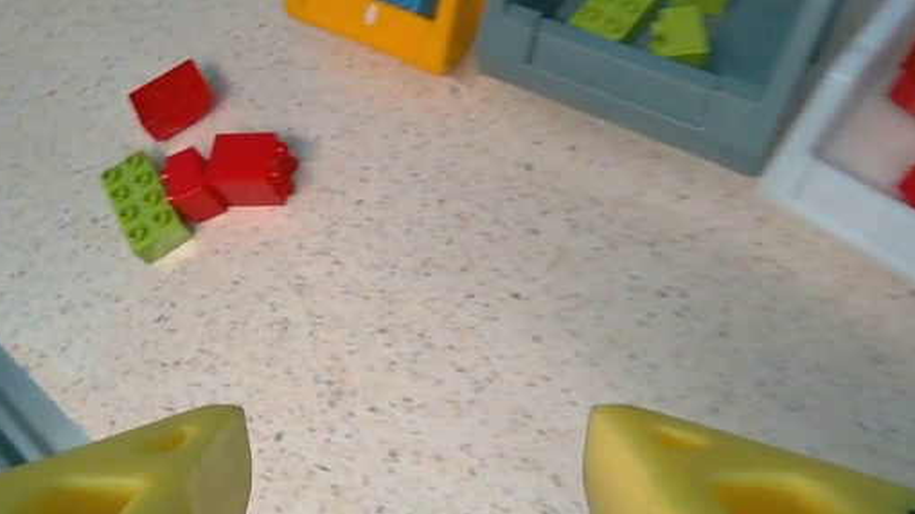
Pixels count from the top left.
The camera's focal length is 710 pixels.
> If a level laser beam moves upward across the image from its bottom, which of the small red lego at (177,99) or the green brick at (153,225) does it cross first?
The green brick
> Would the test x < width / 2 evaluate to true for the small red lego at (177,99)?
Yes
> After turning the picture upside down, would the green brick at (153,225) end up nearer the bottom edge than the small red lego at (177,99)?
No
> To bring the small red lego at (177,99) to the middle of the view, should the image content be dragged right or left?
Right
